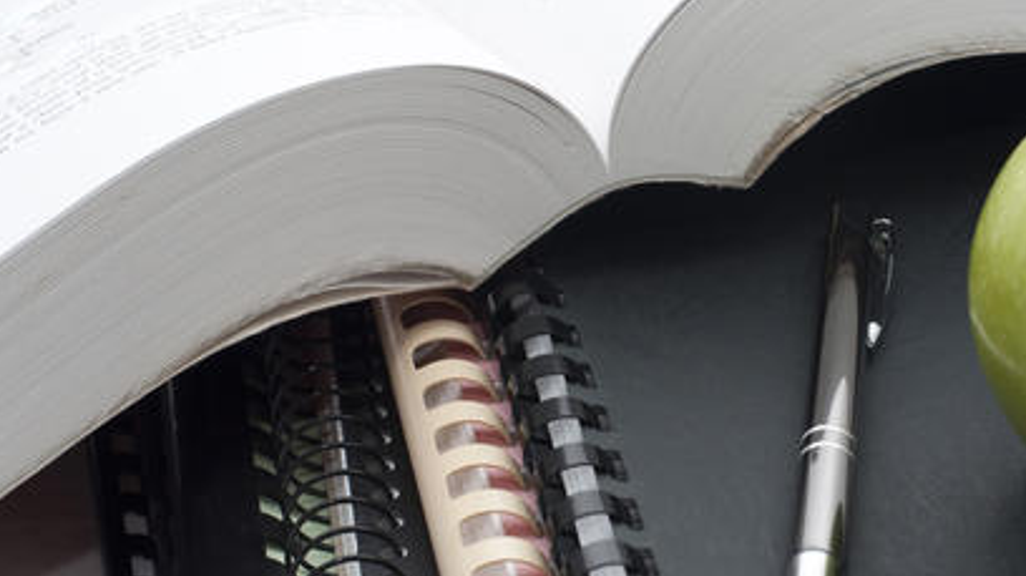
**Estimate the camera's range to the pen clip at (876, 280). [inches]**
23.3 in

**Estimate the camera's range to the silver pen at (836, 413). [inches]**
21.6 in

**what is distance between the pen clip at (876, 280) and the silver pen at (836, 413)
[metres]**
0.051 m

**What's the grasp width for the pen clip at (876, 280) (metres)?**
0.005 m

